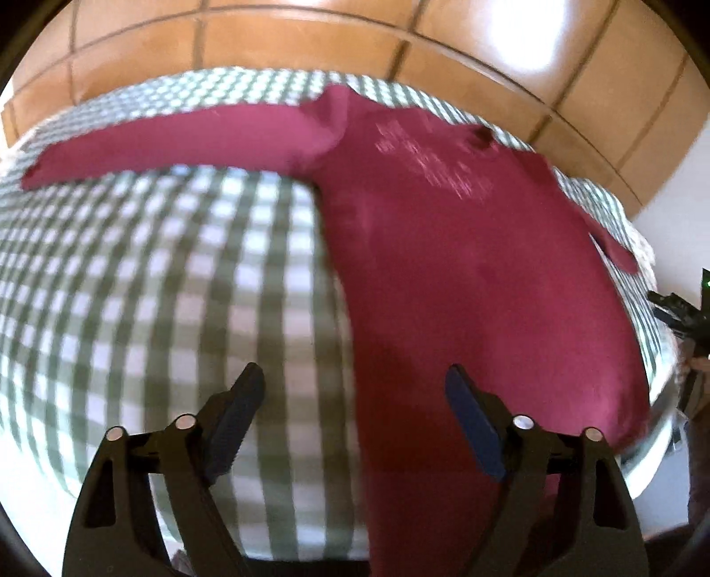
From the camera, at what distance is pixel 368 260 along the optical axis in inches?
6.96

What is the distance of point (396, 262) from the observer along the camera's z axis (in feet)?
0.58

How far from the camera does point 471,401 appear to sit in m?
0.08

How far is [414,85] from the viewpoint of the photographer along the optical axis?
440mm

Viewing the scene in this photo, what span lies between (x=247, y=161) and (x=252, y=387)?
204 millimetres

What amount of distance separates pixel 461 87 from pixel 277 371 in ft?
2.08

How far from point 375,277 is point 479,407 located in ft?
0.36

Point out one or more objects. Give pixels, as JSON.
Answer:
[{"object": "checked cover", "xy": [155, 289]}]

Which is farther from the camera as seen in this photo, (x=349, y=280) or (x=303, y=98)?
(x=303, y=98)

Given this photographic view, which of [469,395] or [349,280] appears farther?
[349,280]

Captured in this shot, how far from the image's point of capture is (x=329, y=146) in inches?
9.07

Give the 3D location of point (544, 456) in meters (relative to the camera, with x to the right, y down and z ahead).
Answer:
(0.051, 0.043, 0.047)

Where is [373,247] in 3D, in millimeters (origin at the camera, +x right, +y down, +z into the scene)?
(16, -30, 182)

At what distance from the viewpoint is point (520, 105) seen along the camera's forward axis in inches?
16.95

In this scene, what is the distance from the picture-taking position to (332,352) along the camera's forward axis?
0.496 ft

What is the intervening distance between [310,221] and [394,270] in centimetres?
7.5

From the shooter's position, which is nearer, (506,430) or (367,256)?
(506,430)

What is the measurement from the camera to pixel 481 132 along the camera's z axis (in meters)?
0.32
